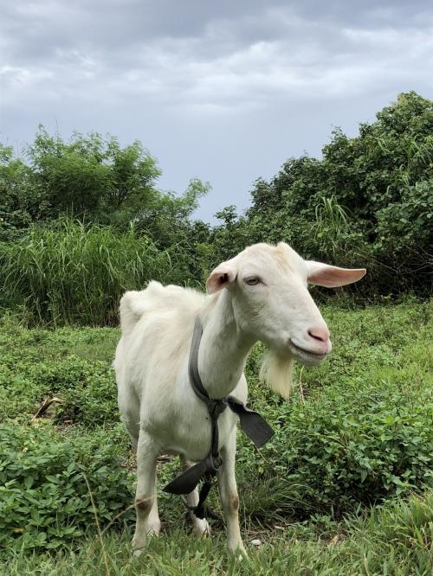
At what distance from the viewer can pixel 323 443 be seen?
9.85 feet

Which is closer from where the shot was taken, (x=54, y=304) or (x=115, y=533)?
(x=115, y=533)

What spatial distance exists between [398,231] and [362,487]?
6248mm

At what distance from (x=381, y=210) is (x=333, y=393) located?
567 cm

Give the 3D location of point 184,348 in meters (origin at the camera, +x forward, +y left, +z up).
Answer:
(2.52, 0.14, -0.26)

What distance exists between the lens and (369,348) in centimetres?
535

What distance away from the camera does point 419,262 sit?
855cm

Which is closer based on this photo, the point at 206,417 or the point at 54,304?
the point at 206,417

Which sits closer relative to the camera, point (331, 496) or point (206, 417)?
point (206, 417)

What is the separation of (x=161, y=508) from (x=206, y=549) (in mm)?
693

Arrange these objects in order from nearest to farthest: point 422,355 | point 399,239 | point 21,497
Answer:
1. point 21,497
2. point 422,355
3. point 399,239

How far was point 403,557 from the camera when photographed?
2.16m

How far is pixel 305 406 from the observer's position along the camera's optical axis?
138 inches

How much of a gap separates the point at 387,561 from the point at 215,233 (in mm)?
10007

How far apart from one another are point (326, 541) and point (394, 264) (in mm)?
6609

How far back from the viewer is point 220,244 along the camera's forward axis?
1054cm

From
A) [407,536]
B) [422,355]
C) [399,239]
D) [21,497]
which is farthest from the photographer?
[399,239]

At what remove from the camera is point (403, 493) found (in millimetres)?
2723

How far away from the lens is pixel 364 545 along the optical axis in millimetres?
2258

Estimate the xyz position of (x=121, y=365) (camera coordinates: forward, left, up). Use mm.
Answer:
(3357, 554, -453)

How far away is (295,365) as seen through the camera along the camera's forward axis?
191 inches

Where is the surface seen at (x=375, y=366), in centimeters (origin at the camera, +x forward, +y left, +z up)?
(470, -130, -64)

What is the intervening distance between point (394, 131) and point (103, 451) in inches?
352
